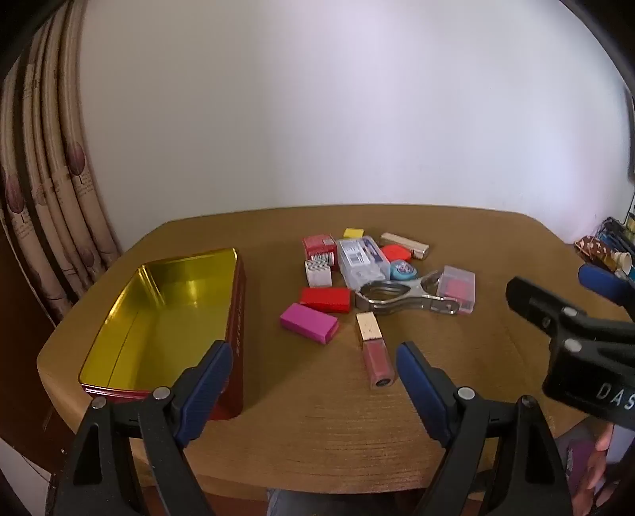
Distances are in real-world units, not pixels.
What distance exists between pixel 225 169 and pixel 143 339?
0.527m

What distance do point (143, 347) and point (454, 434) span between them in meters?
0.399

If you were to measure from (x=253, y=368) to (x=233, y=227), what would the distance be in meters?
0.458

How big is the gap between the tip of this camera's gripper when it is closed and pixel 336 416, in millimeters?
140

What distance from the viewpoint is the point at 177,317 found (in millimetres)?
352

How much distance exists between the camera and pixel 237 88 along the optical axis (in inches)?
19.31

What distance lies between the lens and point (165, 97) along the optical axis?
51.4cm

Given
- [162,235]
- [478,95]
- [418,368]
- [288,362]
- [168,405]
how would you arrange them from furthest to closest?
[162,235] → [478,95] → [288,362] → [418,368] → [168,405]

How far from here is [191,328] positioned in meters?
0.332

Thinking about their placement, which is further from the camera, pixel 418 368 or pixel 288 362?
pixel 288 362

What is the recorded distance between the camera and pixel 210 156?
62.0cm

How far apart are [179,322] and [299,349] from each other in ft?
0.676

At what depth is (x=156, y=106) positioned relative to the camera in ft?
1.732

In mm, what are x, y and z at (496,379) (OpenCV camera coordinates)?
(218, 129, 208)

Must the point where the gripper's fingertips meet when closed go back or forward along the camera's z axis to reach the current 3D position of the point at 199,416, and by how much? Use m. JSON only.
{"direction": "back", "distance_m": 0.062}

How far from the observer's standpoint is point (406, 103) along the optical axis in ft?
1.545

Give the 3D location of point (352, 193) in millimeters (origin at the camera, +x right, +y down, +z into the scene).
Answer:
(104, -210, 625)

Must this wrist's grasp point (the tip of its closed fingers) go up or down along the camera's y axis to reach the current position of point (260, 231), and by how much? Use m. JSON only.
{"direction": "up", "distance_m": 0.134}

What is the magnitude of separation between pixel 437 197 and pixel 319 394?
0.613 metres

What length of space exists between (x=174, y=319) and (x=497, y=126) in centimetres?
90.6

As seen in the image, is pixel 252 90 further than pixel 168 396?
Yes

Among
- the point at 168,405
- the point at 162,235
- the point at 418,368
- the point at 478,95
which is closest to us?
the point at 168,405

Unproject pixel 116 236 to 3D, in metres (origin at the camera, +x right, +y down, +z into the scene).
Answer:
(-0.884, -0.154, 0.811)

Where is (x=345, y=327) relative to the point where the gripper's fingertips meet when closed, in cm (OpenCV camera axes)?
(4.3, 4.0, 18.5)

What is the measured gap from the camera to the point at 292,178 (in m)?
0.622

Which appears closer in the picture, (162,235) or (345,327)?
(345,327)

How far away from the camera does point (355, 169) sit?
0.582 meters
